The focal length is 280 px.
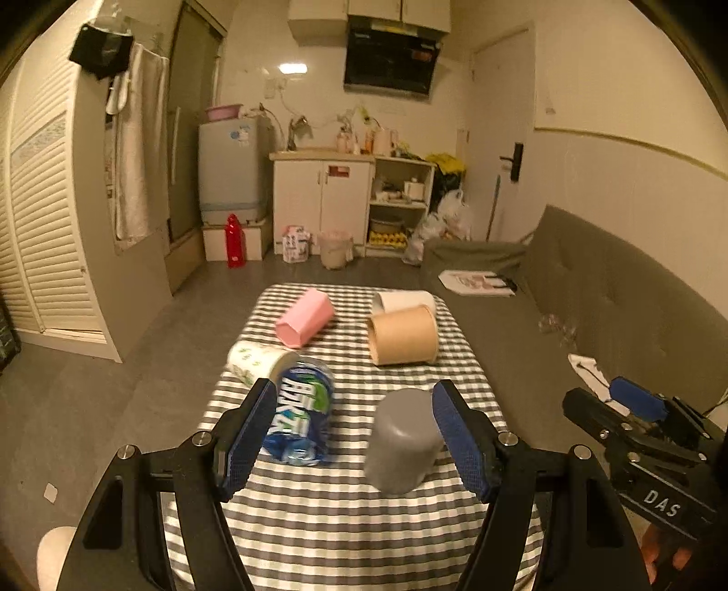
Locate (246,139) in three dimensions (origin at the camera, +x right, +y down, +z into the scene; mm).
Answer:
(-723, -1161, 1537)

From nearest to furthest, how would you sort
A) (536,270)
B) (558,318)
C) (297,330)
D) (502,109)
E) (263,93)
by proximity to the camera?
1. (297,330)
2. (558,318)
3. (536,270)
4. (502,109)
5. (263,93)

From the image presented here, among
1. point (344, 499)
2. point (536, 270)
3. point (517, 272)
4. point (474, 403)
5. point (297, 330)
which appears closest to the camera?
point (344, 499)

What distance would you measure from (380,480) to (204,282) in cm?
178.4

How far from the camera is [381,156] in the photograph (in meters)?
1.863

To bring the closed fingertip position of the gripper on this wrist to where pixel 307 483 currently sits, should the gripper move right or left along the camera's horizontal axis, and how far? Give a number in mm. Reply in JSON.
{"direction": "left", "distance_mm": 47}

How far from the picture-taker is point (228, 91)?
1676mm

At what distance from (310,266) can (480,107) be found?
6.214ft

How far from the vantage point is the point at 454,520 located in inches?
8.29

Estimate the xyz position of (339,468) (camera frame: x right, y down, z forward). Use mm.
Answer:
(-15, 168, 265)

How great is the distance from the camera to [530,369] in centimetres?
71.3

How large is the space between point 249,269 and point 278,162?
0.808 meters

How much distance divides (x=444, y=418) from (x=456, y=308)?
96.0 cm

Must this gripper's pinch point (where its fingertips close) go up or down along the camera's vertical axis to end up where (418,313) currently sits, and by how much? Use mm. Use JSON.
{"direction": "up", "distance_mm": 32}

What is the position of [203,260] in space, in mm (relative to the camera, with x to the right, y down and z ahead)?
(-1171, -395, 1939)

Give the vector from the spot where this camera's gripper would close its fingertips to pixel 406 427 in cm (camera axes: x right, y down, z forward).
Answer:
(4.3, 5.8, 7.7)

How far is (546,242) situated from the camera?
1046mm

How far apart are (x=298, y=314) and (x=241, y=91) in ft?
8.002

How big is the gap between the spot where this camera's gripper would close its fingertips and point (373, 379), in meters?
0.267

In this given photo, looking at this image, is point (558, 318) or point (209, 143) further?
point (209, 143)

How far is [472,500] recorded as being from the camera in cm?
22.8

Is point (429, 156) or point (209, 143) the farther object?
point (429, 156)

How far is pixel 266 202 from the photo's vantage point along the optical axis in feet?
6.427

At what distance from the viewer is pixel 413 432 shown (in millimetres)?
204

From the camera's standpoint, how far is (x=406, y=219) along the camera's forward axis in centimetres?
223.5

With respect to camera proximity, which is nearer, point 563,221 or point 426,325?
point 426,325

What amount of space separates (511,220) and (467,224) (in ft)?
1.710
